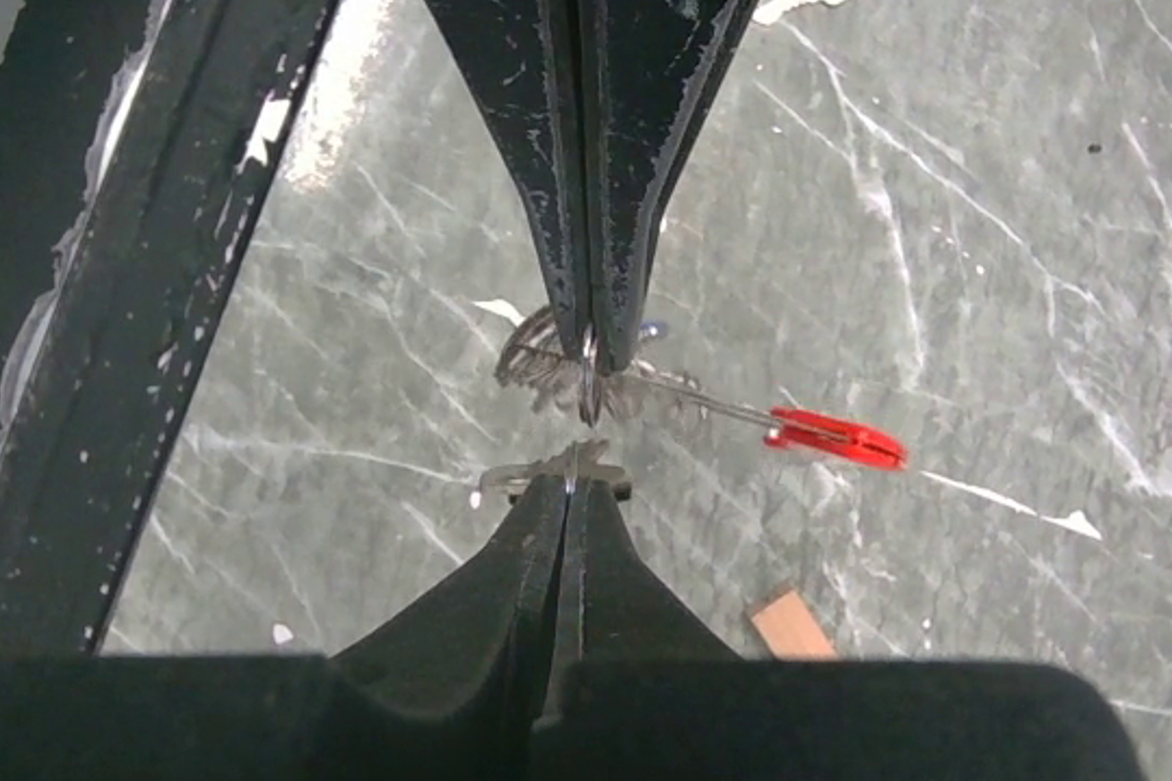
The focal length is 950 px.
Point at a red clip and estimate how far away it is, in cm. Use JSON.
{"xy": [808, 428], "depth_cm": 44.6}
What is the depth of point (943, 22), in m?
0.445
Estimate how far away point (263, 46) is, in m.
0.412
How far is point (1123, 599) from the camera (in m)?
0.470
